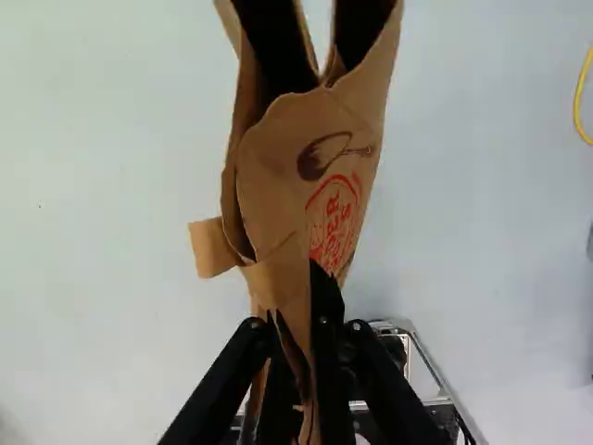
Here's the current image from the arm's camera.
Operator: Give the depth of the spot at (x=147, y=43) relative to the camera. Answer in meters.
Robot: Estimated at 0.552 m.
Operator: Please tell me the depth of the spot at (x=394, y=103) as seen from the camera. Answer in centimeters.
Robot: Close to 58.5 cm.
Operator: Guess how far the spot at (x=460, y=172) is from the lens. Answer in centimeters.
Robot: It's about 63.3 cm away.
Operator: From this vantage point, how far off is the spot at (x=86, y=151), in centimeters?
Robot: Roughly 62.8 cm.
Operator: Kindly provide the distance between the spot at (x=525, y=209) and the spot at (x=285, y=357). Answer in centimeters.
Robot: Roughly 88.4 cm in a straight line.
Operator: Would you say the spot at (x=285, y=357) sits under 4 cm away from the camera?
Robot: No
